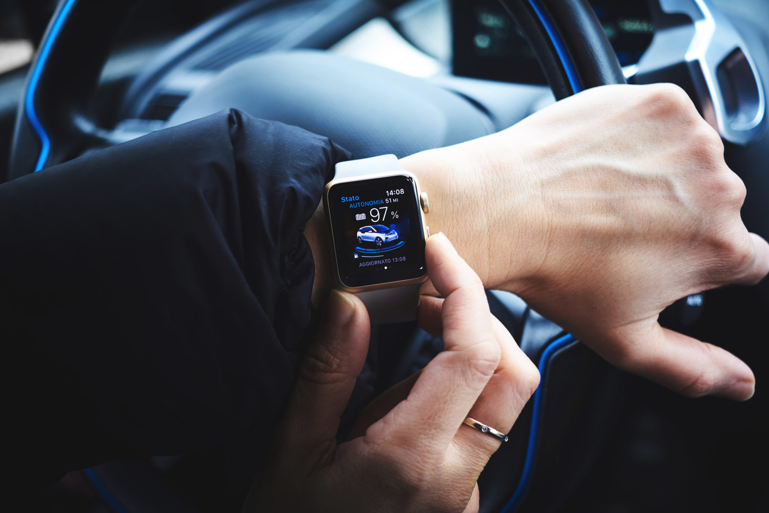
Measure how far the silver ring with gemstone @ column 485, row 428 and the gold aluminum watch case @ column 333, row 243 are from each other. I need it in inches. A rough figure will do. Roughly 3 in.
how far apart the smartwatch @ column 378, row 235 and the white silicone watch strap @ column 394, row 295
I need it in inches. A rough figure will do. Around 1 in, point to point.
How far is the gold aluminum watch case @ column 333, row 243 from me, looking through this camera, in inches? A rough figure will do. Estimated at 8 in.
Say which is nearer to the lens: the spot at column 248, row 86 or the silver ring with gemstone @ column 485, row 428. The silver ring with gemstone @ column 485, row 428, by the look of it.
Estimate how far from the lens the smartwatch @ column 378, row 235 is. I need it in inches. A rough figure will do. I'd say 8 in.
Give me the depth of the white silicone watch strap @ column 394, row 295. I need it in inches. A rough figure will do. Approximately 8 in.
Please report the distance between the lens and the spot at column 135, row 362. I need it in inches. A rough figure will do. Around 6 in.
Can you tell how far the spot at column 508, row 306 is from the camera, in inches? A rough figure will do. Around 10 in.
